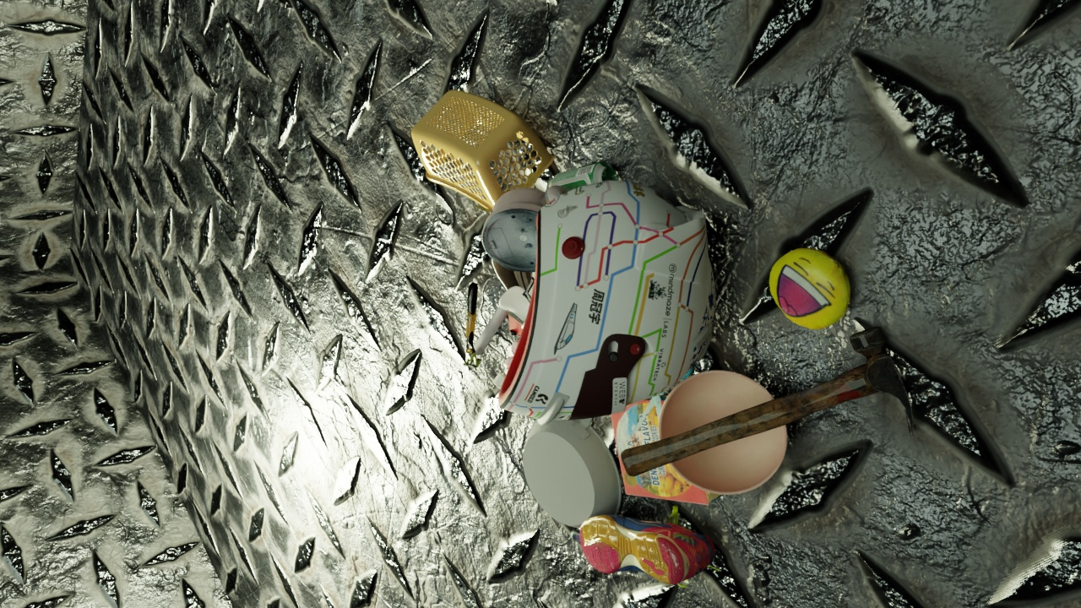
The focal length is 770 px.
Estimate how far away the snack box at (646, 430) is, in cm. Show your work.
Edge pixels: (644, 400), (702, 504)
Physical size across the view: about 16.5 cm
Size in the image = sqrt((702 - 644)^2 + (504 - 400)^2) = 119 px
Distance = focal length * physical size / size in the image = 770 * 16.5 / 119 = 106.8 cm
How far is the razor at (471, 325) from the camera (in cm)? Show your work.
Edge pixels: (472, 283), (472, 366)
Physical size across the view: about 14.1 cm
Size in the image = 366 - 283 = 83 px
Distance = focal length * physical size / size in the image = 770 * 14.1 / 83 = 130.8 cm
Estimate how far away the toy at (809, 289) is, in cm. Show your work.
Edge pixels: (768, 288), (850, 288)
Physical size across the view: about 9.2 cm
Size in the image = 850 - 768 = 82 px
Distance = focal length * physical size / size in the image = 770 * 9.2 / 82 = 86.4 cm
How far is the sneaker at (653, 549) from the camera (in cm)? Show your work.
Edge pixels: (576, 535), (712, 558)
Physical size across the view: about 19.7 cm
Size in the image = sqrt((712 - 576)^2 + (558 - 535)^2) = 138 px
Distance = focal length * physical size / size in the image = 770 * 19.7 / 138 = 109.9 cm
